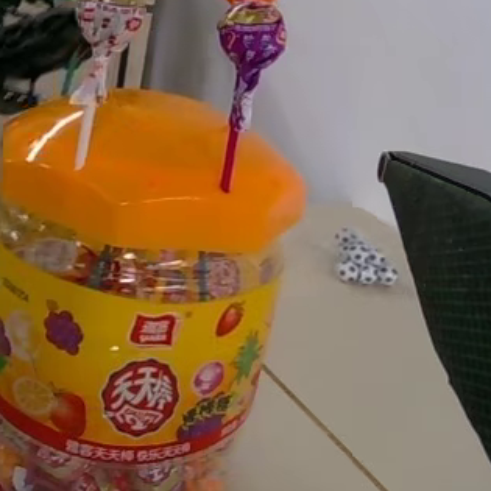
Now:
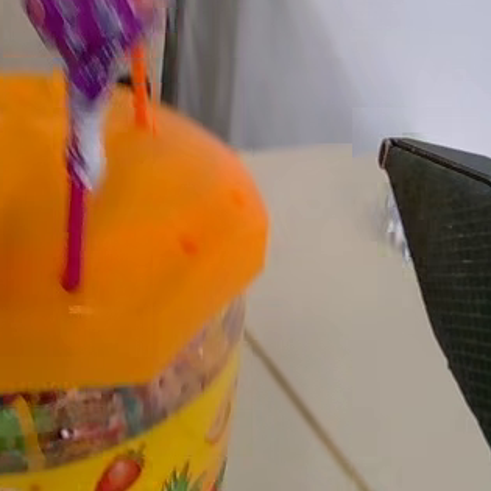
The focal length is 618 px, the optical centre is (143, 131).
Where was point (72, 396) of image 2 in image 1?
[222, 266]
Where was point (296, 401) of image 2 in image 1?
[282, 381]
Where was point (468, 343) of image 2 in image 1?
on the gripper
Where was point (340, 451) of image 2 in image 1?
[318, 414]
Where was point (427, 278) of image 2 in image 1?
on the gripper
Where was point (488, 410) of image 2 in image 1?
on the gripper
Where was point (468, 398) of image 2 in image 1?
on the gripper
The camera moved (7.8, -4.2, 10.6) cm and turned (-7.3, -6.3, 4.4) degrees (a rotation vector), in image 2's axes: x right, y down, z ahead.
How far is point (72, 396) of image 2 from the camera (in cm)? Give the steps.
Match in image 1: (222, 266)
Lens distortion: small
Without the rotation = (222, 266) rotated by (7.3, 6.3, -4.4) degrees = (297, 178)
Disparity in x = 297 - 72 = 225 px
Pixels from centre = 297 - 143 = 154 px
Depth = (focal length * move right - pixels from centre * move ahead) / disparity = (618 * 7.8 - 154 * 10.6) / 225 = (4820.4 - 1632.4) / 225 = 3188 / 225 = 14.2 cm
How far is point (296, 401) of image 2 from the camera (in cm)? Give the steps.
Match in image 1: (282, 381)
Lens distortion: small
Without the rotation = (282, 381) rotated by (7.3, 6.3, -4.4) degrees = (364, 286)
Disparity in y = 286 - 401 = -115 px
Pixels from centre = 286 - 131 = 155 px
Depth = (focal length * move down - pixels from centre * move ahead) / disparity = (618 * (-4.2) - 155 * 10.6) / (-115) = (-2595.6 - 1643) / (-115) = -4238.6 / (-115) = 36.9 cm
